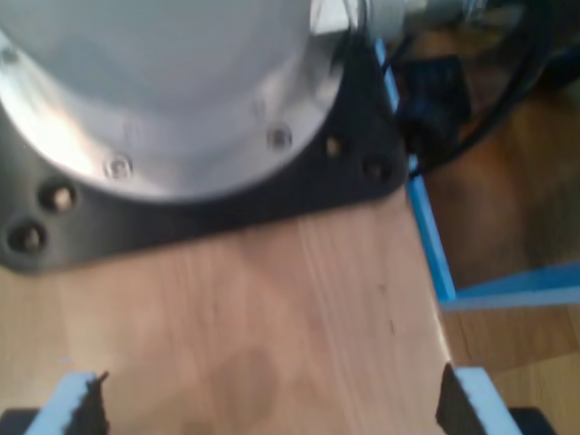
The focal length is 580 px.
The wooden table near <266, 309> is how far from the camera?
Approx. 203 mm.
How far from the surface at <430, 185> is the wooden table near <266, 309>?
Approx. 987 mm.
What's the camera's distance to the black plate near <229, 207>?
Approx. 189 mm.
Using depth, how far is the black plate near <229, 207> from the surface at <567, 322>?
Approx. 1093 mm.
